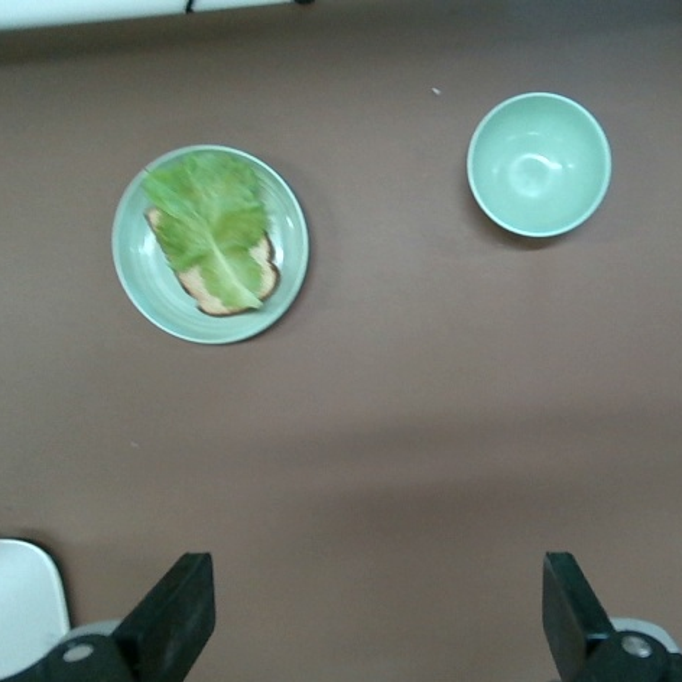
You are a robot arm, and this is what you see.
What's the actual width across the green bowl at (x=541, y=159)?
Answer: It measures about 13.5 cm.
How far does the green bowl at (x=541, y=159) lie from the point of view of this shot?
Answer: Its depth is about 56.4 cm.
